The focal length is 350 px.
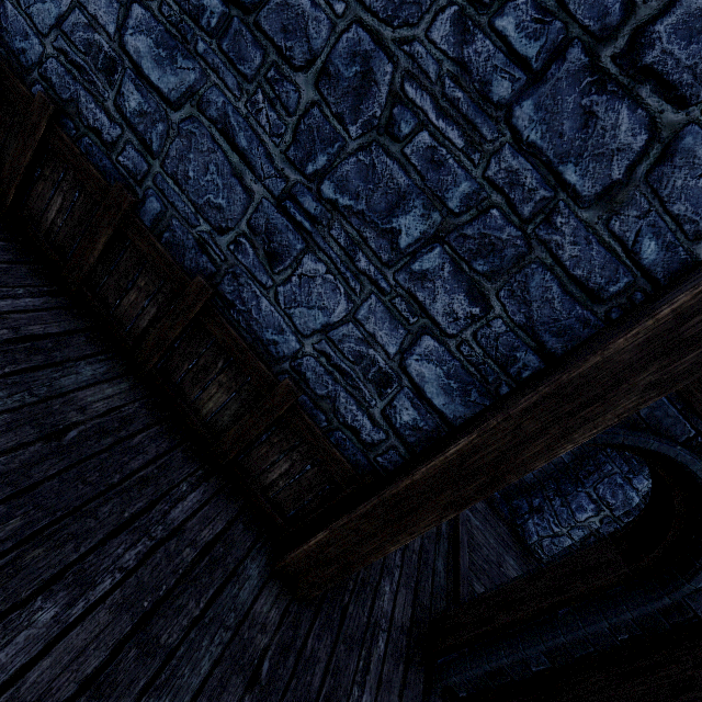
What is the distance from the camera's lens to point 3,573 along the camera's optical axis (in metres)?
1.73

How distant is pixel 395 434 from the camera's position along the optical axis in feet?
8.24

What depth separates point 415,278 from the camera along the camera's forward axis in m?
2.25

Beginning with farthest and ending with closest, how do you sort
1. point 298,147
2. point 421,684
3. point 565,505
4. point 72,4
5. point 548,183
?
point 565,505 > point 421,684 > point 72,4 > point 298,147 > point 548,183

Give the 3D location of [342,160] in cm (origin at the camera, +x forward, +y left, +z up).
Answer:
(222, 5, 120)

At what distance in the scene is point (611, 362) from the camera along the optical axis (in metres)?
1.80

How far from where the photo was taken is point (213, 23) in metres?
2.27

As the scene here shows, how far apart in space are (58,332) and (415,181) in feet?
9.55

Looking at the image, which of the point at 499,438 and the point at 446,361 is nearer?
the point at 499,438

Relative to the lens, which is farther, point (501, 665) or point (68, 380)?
point (501, 665)

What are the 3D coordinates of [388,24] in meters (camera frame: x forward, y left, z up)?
(2.00, -0.22, 1.86)

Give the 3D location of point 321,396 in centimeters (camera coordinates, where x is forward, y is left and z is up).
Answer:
(261, 22, -34)

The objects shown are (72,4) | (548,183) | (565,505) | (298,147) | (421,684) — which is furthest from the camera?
(565,505)

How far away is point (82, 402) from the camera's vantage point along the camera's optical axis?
2549mm

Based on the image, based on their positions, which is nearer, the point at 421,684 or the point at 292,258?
the point at 292,258

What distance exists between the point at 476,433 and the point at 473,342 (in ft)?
1.85

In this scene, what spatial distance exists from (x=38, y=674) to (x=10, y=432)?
1.27m

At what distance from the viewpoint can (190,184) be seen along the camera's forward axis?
256 cm

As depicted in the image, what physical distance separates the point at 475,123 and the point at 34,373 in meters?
3.26

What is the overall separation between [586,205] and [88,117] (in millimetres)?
3521

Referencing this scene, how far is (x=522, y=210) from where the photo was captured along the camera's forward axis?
2000 millimetres

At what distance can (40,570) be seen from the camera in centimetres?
183

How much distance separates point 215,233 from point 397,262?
53.9 inches
